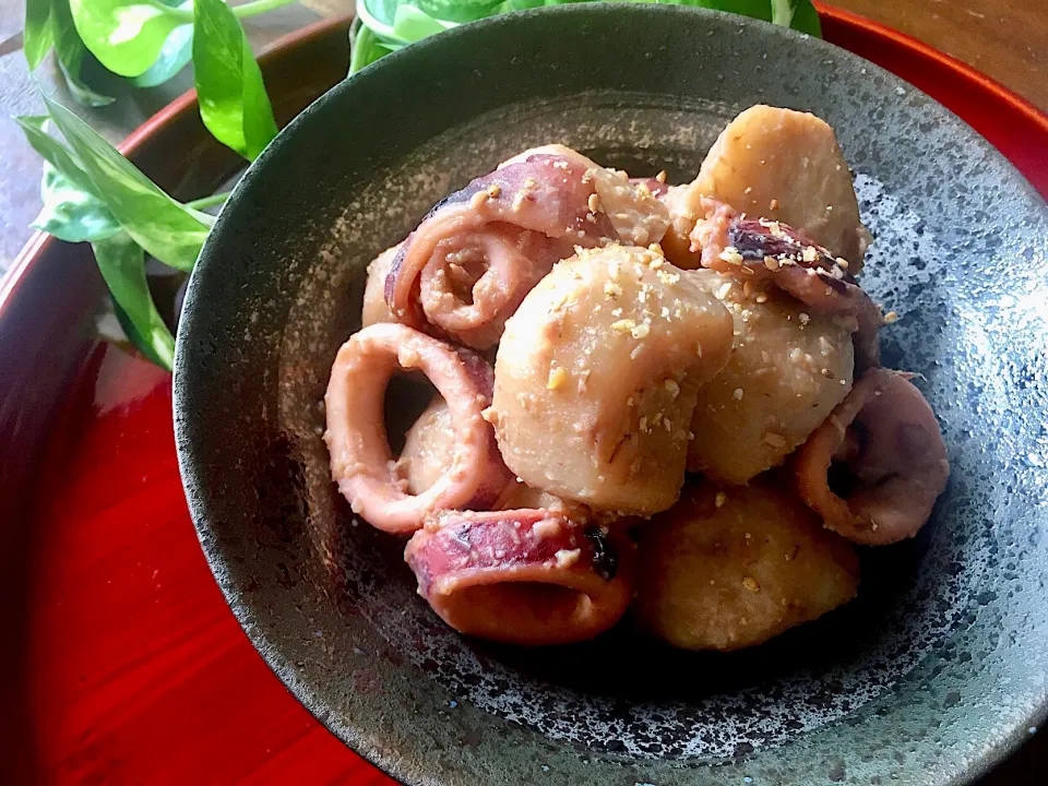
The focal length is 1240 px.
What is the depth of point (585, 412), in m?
0.21
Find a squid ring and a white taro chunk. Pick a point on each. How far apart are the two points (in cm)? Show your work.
Squid ring: pixel (522, 574), depth ≈ 21.5 cm
White taro chunk: pixel (606, 378), depth ≈ 20.5 cm
Gap across the image ≈ 3.7 cm
Depth gap = 21.5 - 20.5 = 1.0 cm
Total distance = √(gap across the image² + depth gap²) = √(3.7² + 1.0²) = 3.8 cm
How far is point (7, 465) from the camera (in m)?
0.28
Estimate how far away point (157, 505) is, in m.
0.28
